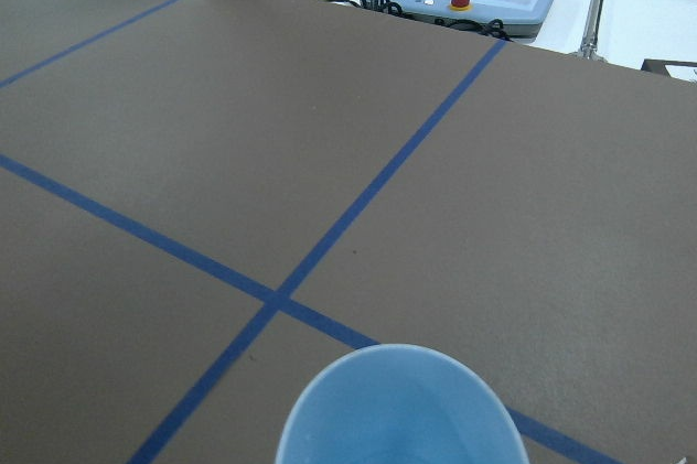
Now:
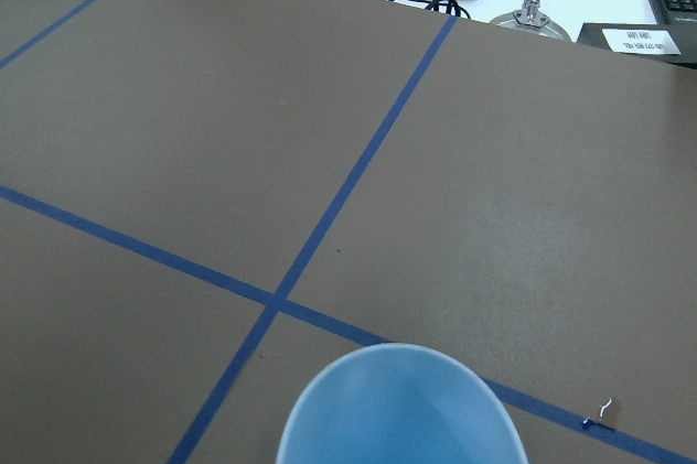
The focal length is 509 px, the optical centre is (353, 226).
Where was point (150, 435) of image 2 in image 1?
[106, 433]
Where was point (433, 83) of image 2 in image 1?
[478, 98]
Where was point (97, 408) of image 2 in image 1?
[55, 395]
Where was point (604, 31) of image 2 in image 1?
[668, 67]
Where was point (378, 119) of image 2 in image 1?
[415, 128]
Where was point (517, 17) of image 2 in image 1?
[573, 58]
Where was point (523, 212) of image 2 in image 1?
[573, 229]
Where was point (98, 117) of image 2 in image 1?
[127, 110]
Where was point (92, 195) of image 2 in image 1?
[103, 179]
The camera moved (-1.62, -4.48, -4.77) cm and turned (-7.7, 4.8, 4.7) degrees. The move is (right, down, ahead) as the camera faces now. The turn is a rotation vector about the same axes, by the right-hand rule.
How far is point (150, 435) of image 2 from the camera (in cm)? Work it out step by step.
In image 1: (106, 433)
Lens distortion: small
Corrected for the turn = (106, 433) rotated by (7.7, -4.8, -4.7) degrees = (80, 385)
Parallax in x = 80 − 150 = -70 px
Pixels from centre = 80 − 353 = -273 px
Depth = (focal length × move right − pixels from centre × move ahead) ÷ parallax = (509 × (-1.62) − (-273) × (-4.77)) ÷ (-70) = (-824.58 − 1302.21) ÷ (-70) = -2126.79 ÷ (-70) = 30.4 cm
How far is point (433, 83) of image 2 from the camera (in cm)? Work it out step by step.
In image 1: (478, 98)
Lens distortion: small
Corrected for the turn = (478, 98) rotated by (7.7, -4.8, -4.7) degrees = (424, 17)
Parallax in y = 17 − 83 = -66 px
Pixels from centre = 17 − 226 = -209 px
Depth = (focal length × move down − pixels from centre × move ahead) ÷ parallax = (509 × (-4.48) − (-209) × (-4.77)) ÷ (-66) = (-2280.32 − 996.93) ÷ (-66) = -3277.25 ÷ (-66) = 49.7 cm
